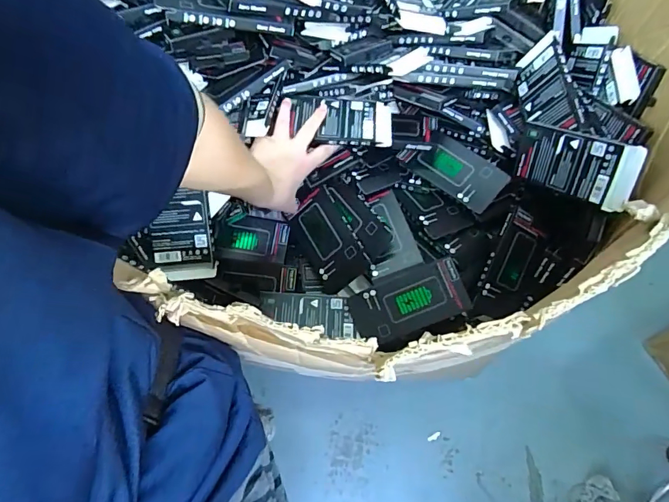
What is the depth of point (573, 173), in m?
0.549
